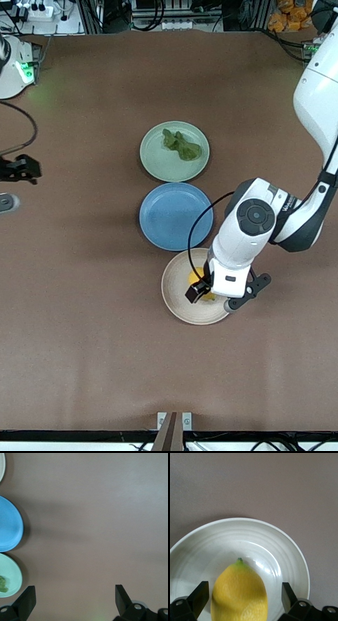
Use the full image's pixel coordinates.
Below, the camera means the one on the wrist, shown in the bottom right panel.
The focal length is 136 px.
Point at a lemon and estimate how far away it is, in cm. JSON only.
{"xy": [239, 595], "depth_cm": 13.1}
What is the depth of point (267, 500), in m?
0.19
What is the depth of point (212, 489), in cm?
17.0
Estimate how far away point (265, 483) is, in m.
0.19
